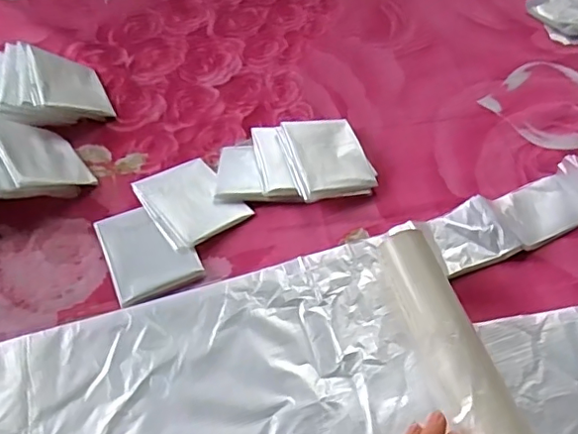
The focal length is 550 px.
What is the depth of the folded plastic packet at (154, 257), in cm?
43.5
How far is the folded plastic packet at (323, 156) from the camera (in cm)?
49.0
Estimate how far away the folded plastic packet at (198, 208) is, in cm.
46.9
